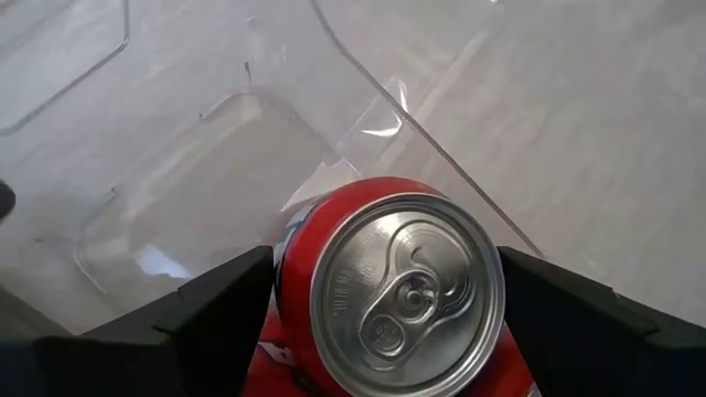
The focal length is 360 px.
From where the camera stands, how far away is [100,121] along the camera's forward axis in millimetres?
208

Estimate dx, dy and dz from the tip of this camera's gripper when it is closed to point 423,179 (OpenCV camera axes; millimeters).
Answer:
(35, -34, 132)

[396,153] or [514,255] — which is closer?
[514,255]

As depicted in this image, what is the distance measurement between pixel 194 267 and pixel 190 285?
5.82 inches

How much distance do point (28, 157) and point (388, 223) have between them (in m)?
0.226

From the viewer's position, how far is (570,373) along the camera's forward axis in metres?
0.074

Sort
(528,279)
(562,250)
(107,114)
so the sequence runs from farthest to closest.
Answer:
(562,250) → (107,114) → (528,279)

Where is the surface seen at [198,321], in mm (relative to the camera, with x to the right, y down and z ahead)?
(-29, 22, 65)

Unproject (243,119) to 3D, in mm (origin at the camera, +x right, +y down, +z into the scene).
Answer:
(-70, -51, 223)

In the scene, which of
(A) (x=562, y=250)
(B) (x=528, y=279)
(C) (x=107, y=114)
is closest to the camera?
(B) (x=528, y=279)

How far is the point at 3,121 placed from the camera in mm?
200

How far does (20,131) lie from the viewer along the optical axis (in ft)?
0.658

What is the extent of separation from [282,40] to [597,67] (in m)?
0.237

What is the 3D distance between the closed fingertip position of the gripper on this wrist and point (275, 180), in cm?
13.3

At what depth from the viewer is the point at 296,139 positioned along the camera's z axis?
22.8 cm

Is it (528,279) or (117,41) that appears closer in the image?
(528,279)

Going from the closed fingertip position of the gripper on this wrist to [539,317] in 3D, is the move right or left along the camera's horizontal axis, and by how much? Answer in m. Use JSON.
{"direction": "right", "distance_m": 0.033}

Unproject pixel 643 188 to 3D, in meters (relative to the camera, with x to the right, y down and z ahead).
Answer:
(0.223, -0.010, 0.274)

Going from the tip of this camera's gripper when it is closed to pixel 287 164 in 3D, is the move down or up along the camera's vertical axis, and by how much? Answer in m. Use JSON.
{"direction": "up", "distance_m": 0.042}

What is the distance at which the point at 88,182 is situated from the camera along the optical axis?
20.5 centimetres

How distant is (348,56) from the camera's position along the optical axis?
0.238 metres

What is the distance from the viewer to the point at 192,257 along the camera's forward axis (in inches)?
8.34

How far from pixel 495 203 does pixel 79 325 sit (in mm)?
267

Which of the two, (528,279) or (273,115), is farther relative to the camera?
(273,115)

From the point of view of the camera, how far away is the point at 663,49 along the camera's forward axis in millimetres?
285

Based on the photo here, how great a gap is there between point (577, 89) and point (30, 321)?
0.385m

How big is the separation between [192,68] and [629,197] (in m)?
0.325
